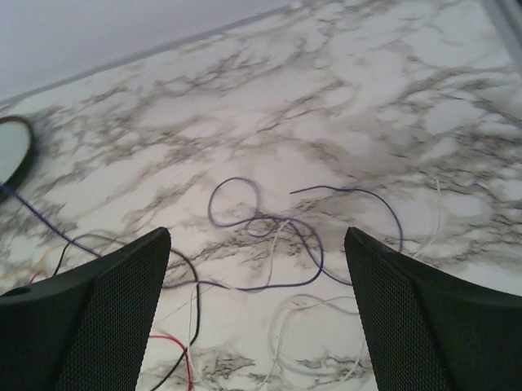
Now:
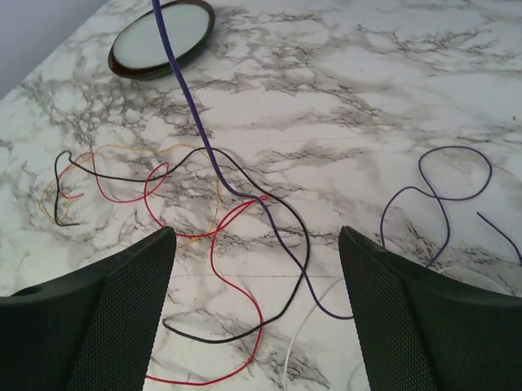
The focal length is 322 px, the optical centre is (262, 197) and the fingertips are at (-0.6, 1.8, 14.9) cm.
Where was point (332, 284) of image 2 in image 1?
[223, 286]
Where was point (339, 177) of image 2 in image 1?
[192, 203]
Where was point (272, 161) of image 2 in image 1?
[136, 220]
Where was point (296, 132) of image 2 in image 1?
[145, 186]
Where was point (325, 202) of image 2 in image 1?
[190, 228]
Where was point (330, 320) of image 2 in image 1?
[234, 314]
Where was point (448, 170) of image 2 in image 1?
[262, 157]
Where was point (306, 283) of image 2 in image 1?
[203, 298]
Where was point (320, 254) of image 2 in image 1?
[204, 269]
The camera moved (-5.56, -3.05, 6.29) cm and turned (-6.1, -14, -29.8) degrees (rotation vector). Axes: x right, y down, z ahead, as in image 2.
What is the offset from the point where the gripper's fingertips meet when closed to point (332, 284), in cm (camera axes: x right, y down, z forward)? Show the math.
Same point in image 1: (223, 286)
Lens distortion: small
Corrected for the turn = (223, 286) rotated by (6.1, 14, 29.8) degrees = (269, 240)
Parallax in x = 269 - 332 = -63 px
Pixels from centre = 269 - 262 = 7 px
Depth = (focal length * move right - pixels from centre * move ahead) / parallax = (322 * (-5.56) - 7 * 6.29) / (-63) = (-1790.32 - 44.03) / (-63) = -1834.35 / (-63) = 29.1 cm
Right of the camera = (x - centre x) * depth / focal length = (332 - 262) * 29.1 / 322 = 6.3 cm
Down from the camera = (y - centre y) * depth / focal length = (284 - 197) * 29.1 / 322 = 7.9 cm
Offset = (right, down, depth) - fingertips = (6.3, 7.9, 29.1) - (-0.6, 1.8, 14.9) = (6.9, 6.1, 14.2) cm
Between the fingers? no
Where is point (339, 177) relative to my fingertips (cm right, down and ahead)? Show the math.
Same point in image 1: (192, 203)
Lens distortion: small
Corrected for the turn = (192, 203) rotated by (6.1, 14, 29.8) degrees = (283, 155)
Parallax in x = 283 - 339 = -56 px
Pixels from centre = 283 - 262 = 21 px
Depth = (focal length * move right - pixels from centre * move ahead) / parallax = (322 * (-5.56) - 21 * 6.29) / (-56) = (-1790.32 - 132.09) / (-56) = -1922.41 / (-56) = 34.3 cm
Right of the camera = (x - centre x) * depth / focal length = (339 - 262) * 34.3 / 322 = 8.2 cm
Down from the camera = (y - centre y) * depth / focal length = (177 - 197) * 34.3 / 322 = -2.1 cm
Offset = (right, down, depth) - fingertips = (8.2, -2.1, 34.3) - (-0.6, 1.8, 14.9) = (8.8, -3.9, 19.4) cm
Between the fingers? no
